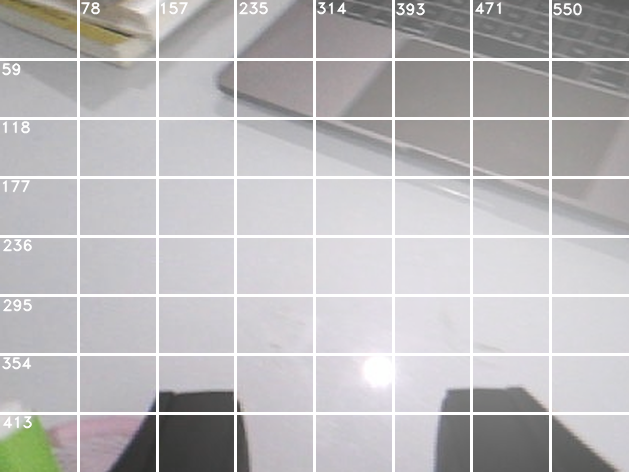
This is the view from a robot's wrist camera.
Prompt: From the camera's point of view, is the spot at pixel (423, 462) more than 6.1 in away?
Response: Yes

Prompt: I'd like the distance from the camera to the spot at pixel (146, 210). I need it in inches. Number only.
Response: 14.9

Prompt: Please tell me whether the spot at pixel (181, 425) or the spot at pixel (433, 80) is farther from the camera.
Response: spot at pixel (433, 80)

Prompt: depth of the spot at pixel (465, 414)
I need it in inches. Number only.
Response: 4.0

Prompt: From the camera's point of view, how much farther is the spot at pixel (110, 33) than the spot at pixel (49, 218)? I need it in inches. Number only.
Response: 2.9

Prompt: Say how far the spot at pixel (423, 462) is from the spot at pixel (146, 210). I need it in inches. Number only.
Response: 7.5

